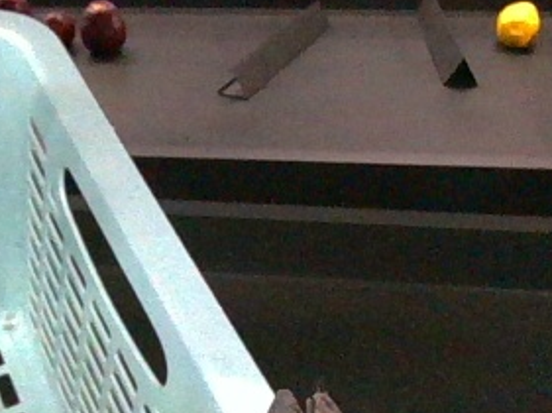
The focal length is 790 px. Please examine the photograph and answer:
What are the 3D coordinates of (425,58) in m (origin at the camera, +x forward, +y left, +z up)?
(1.303, -0.242, 0.241)

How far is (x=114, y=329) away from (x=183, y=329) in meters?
0.076

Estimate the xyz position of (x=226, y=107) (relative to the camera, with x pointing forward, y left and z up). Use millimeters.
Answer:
(1135, 72, 142)

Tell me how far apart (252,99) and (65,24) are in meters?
0.410

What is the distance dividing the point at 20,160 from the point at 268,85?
2.780ft

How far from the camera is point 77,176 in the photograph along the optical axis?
0.303 m

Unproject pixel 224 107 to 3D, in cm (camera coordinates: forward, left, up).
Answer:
(113.5, 7.4, 14.2)

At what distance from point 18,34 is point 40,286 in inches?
5.04

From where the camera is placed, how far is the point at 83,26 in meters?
1.316

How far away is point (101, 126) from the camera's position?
310 millimetres

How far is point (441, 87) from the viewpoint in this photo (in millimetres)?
1195

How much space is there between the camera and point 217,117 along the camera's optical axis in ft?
3.637

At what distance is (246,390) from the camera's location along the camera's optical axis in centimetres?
22.7

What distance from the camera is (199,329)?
0.241 meters

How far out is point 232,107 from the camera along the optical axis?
3.723ft

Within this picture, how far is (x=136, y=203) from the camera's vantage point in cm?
27.9

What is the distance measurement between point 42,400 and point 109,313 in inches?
5.56
